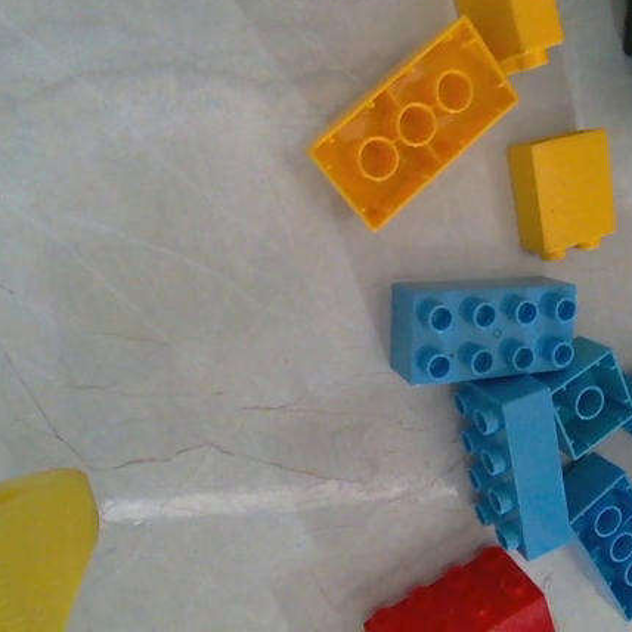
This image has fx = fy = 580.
Starting a slow downward pan at the top of the picture, which would a viewer see before the other: the yellow brick near (560,174) or the red lego near (482,595)? Answer: the yellow brick
In a per-half count of items, which half's total, left or right, does the yellow brick near (560,174) add to? Answer: right
If the image were displayed upside down on a monitor, which of the red lego near (482,595) or the yellow brick near (560,174) would a viewer see further up the screen? Answer: the red lego
